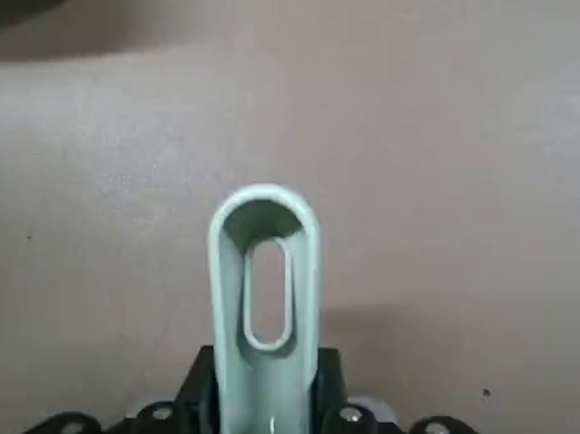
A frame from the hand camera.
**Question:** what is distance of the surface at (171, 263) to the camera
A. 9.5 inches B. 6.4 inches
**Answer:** A

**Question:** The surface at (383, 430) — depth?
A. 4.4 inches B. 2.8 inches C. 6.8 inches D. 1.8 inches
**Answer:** A

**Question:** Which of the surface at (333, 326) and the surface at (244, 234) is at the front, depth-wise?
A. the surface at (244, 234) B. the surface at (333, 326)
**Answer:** A

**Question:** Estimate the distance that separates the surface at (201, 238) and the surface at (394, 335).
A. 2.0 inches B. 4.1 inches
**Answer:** B

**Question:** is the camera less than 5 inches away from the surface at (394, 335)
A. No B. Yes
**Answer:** A

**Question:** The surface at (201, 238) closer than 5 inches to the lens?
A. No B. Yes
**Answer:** A

